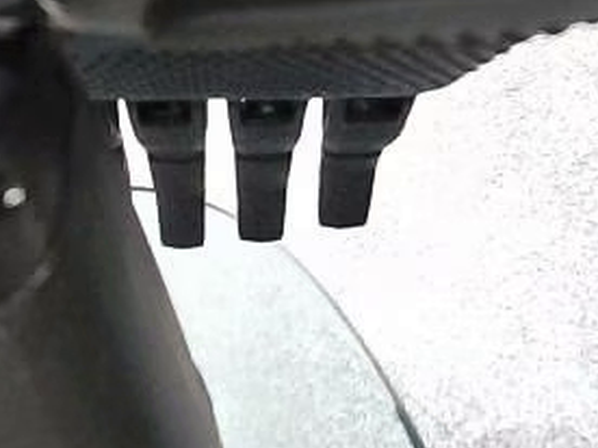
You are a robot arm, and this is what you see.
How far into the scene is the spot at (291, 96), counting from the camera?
7.8 cm or so.
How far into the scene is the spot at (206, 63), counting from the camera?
6.8 cm or so.
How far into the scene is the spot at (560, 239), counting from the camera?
65.6 cm or so.
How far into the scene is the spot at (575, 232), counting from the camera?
65.2 cm or so.
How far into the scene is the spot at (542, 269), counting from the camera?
64.9 cm or so.
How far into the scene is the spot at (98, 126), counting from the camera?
6.6 cm or so.
